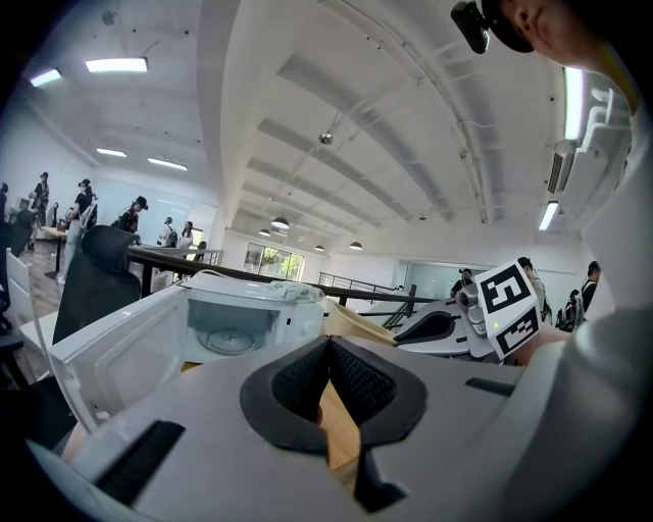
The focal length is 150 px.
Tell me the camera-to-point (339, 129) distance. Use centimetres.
237 centimeters

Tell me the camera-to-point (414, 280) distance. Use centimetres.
560 centimeters

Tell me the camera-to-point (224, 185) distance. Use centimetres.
228 centimeters

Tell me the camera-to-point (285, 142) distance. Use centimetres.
272 centimeters

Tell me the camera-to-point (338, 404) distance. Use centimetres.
38 centimeters

